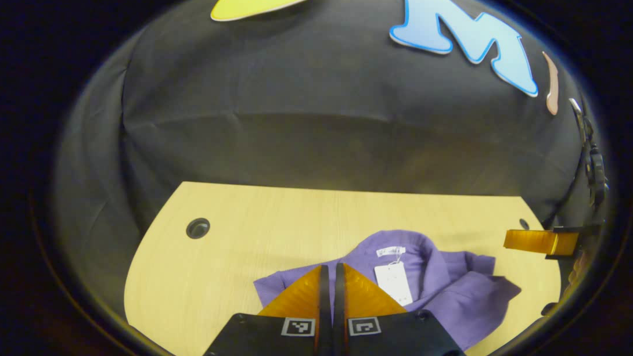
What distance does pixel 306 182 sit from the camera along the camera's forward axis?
0.427 m

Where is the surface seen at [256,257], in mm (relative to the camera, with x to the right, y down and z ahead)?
(-102, 147, 271)

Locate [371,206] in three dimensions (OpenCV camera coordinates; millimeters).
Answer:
(115, 67, 373)

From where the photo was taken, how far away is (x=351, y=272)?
118 mm

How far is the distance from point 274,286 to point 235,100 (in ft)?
1.274

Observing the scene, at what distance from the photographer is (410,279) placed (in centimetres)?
22.4

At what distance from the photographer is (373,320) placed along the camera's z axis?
0.057m

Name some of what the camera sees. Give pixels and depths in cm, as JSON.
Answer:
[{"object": "pale wooden table", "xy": [285, 225], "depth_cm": 33.2}, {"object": "purple knit garment", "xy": [453, 288], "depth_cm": 17.5}]

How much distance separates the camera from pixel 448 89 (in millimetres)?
249

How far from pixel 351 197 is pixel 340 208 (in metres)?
0.046

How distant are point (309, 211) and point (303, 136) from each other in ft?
0.551

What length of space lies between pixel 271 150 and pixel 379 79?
0.268 m

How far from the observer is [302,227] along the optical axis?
32.8cm

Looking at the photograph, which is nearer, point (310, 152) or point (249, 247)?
point (249, 247)

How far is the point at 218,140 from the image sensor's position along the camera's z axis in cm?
39.1

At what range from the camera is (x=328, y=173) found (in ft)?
1.330

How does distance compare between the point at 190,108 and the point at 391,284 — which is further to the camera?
the point at 190,108

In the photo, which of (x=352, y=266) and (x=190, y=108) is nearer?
(x=352, y=266)
